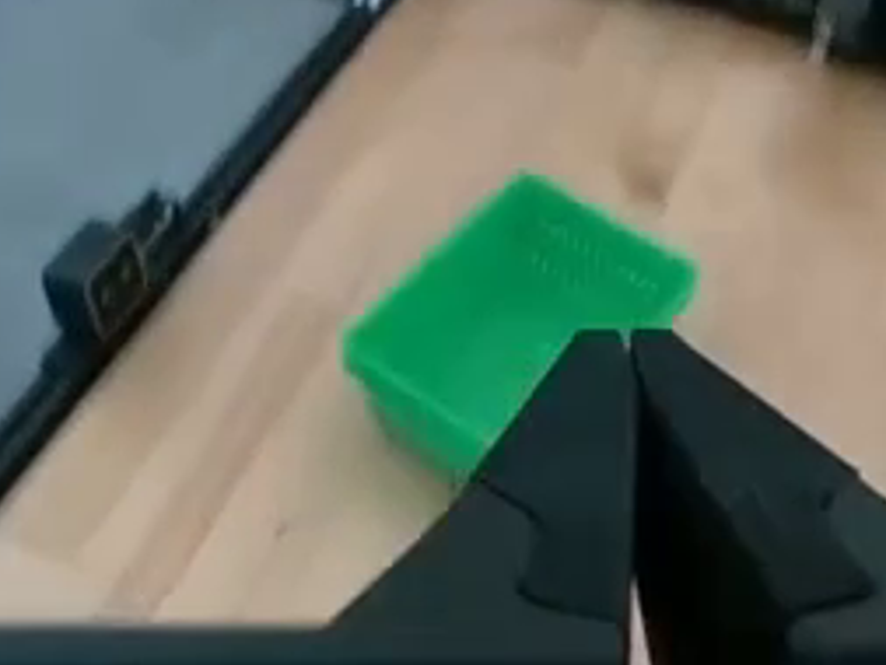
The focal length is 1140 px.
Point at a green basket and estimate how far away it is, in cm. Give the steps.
Pixel: (541, 274)
Opposite edges: (389, 429), (620, 224)
Span in pixels = √((620 − 389)² + (429 − 224)²) = 309 px
Actual span ≈ 16.3 cm
Depth = focal length × actual span ÷ span in pixels = 1140 × 16.3 ÷ 309 = 60.1 cm
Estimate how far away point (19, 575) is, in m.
0.509
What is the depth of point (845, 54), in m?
0.827
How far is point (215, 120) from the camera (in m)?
1.864
